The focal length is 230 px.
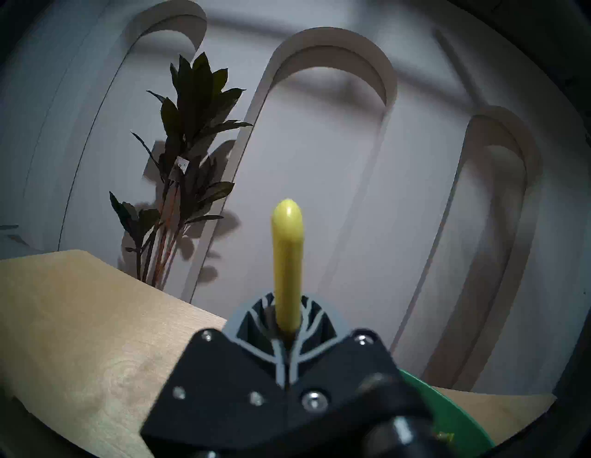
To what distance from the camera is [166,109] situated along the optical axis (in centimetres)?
99.0

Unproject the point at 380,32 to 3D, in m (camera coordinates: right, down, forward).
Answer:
(0.586, -1.265, 1.241)

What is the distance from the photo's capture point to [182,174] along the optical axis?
1129 mm

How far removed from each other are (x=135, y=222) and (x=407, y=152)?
151.9cm

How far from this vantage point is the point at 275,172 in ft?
4.819

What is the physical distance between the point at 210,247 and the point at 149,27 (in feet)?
6.272

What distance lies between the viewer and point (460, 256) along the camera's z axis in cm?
144.0

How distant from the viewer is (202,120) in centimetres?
109.6

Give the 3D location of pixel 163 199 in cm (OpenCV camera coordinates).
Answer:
(-68.3, -14.8, 117.0)

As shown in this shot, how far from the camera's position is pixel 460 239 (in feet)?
4.724

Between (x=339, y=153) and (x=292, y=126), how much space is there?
1.181 ft

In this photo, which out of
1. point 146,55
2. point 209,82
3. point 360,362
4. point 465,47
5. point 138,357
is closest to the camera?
point 360,362

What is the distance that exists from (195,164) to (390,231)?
3.784 ft

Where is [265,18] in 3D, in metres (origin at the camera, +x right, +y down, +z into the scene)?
(-0.158, -1.358, 1.253)

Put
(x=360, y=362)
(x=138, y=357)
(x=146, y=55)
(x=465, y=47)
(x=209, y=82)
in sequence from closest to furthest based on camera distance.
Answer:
(x=360, y=362), (x=138, y=357), (x=209, y=82), (x=465, y=47), (x=146, y=55)

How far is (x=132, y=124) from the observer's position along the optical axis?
1.481 metres

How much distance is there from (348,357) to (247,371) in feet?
0.103

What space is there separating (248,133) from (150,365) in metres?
1.430

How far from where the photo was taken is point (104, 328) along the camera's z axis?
0.221 metres

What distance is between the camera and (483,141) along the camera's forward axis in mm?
1424

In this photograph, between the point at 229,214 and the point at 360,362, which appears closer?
the point at 360,362

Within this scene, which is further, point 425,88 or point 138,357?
point 425,88

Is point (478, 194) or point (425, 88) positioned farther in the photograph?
point (478, 194)
